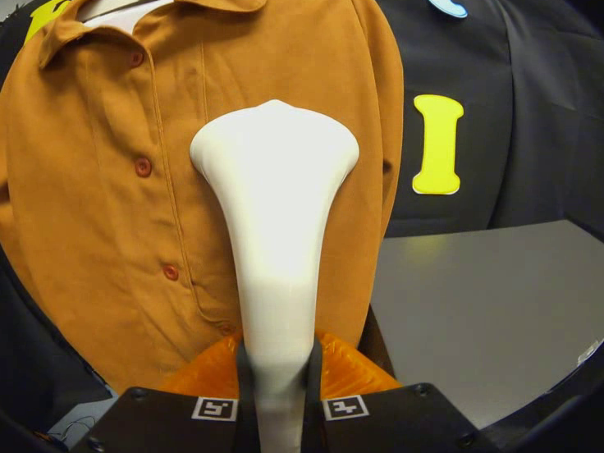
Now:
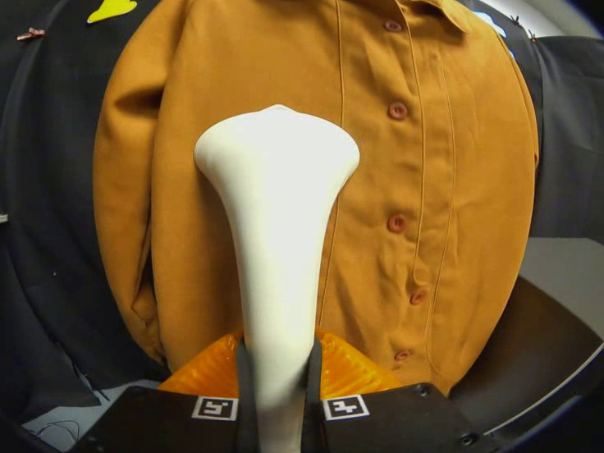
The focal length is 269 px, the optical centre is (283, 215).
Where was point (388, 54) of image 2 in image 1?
[129, 99]
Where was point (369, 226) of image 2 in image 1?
[145, 271]
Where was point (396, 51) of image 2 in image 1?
[138, 90]
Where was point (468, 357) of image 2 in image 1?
hidden
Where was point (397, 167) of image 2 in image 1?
[150, 220]
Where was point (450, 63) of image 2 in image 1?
[218, 70]
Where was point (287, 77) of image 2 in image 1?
[61, 158]
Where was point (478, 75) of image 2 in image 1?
[268, 67]
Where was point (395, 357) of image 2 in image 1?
hidden
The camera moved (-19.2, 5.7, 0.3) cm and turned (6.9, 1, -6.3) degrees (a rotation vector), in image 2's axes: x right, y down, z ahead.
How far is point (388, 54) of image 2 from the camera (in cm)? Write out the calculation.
Same point in image 1: (129, 99)
Lens distortion: too large to triangulate
Estimated depth: about 16.6 cm
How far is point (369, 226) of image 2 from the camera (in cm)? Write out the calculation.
Same point in image 1: (145, 271)
Lens distortion: too large to triangulate
Estimated depth: about 19.2 cm
